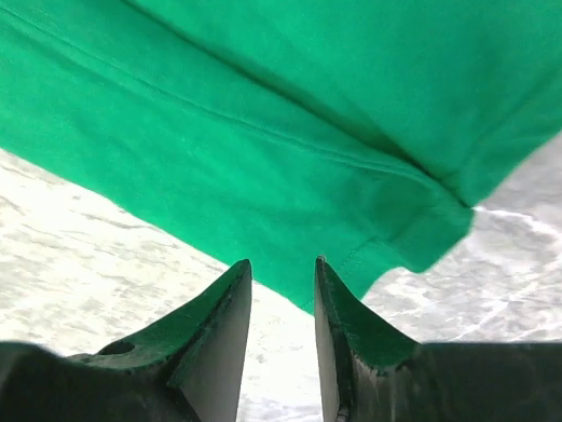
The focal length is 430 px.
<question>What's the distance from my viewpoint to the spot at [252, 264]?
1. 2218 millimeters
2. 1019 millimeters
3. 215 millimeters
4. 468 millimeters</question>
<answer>3</answer>
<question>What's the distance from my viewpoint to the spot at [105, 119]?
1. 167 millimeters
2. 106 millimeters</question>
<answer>1</answer>
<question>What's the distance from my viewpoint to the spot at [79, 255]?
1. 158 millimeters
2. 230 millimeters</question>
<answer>2</answer>
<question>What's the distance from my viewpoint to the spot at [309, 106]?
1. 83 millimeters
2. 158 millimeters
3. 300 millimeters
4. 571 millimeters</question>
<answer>2</answer>
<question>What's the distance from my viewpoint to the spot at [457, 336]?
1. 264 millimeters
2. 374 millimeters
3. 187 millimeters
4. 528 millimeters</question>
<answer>1</answer>
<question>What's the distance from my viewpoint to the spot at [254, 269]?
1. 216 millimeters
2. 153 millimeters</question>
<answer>1</answer>
